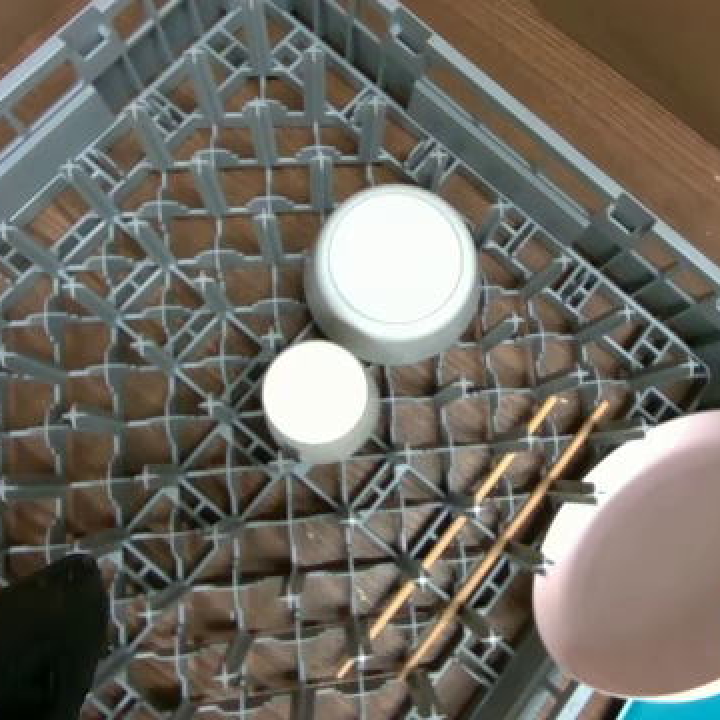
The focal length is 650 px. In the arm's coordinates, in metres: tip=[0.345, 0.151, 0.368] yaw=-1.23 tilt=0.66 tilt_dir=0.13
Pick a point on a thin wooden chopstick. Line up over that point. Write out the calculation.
Thin wooden chopstick: at (549, 407)
Going straight down, the gripper lands at: (330, 507)
Offset right in the picture ≈ 0.153 m
Offset up in the picture ≈ 0.073 m
Picture right, in the arm's axes = (cos(yaw), sin(yaw)) = (cos(-1.23), sin(-1.23)) = (0.334, -0.942)
Picture up, in the arm's axes = (-sin(yaw), cos(yaw)) = (0.942, 0.334)
Move = offset right × picture right + offset up × picture up = 0.153 × (0.334, -0.942) + 0.073 × (0.942, 0.334) = (0.120, -0.120) m
Target = tip + move = (0.345, 0.151) + (0.120, -0.120) = (0.465, 0.031) m
Distance to move = √(0.120² + (-0.120)²) = 0.170 m
Lined up to begin with (within 0.02 m)? 0.170 ≥ 0.02, so no
